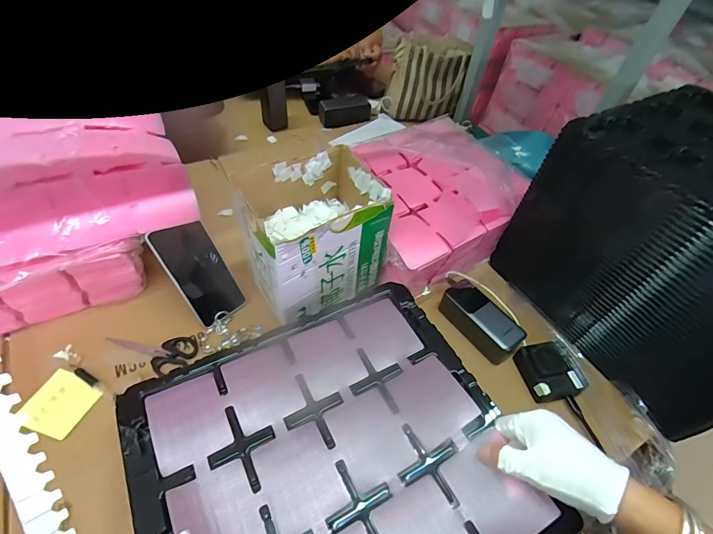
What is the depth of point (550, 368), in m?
0.53
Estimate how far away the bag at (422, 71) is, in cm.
98.3
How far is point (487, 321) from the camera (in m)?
0.57
